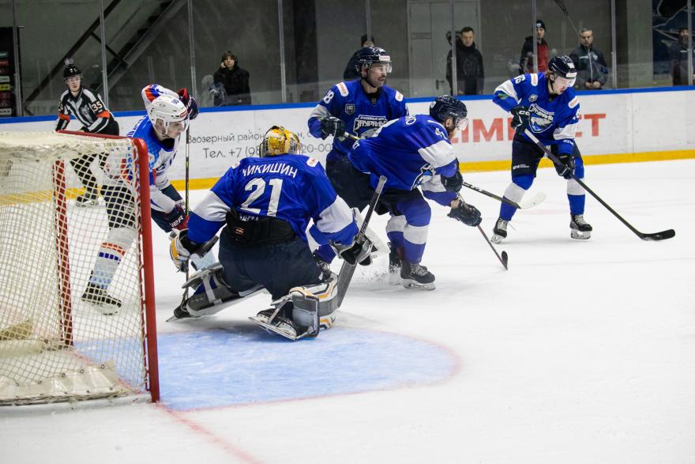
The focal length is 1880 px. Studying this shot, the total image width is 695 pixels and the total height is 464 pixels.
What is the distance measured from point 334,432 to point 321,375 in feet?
3.39

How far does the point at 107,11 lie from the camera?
722 inches

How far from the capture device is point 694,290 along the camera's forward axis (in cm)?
809

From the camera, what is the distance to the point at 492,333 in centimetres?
678

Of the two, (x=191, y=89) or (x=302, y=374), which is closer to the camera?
(x=302, y=374)

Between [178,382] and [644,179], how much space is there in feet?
38.8

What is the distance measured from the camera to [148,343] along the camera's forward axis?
5.15 meters

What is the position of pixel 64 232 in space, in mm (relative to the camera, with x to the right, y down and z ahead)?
(-932, 3, 6184)

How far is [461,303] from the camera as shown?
26.1ft

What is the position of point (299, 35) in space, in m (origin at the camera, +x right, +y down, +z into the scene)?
(-0.51, -2.09, 20.00)

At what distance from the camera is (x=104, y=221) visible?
7168mm

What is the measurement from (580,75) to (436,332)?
45.8 ft

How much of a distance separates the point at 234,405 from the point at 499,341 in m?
1.63

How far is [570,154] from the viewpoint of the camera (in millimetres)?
11344

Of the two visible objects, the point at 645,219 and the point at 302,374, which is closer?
the point at 302,374

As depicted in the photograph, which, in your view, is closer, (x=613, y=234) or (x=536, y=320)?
(x=536, y=320)

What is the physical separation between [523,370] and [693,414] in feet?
3.33

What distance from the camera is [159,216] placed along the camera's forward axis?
328 inches

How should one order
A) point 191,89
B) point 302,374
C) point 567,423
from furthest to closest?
point 191,89 → point 302,374 → point 567,423

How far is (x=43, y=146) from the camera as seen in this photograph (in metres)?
4.98

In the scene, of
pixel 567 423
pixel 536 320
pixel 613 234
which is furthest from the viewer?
pixel 613 234

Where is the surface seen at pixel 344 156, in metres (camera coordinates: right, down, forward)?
(-0.01, -0.38, 9.48)

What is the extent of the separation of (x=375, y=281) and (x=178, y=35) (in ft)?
33.6
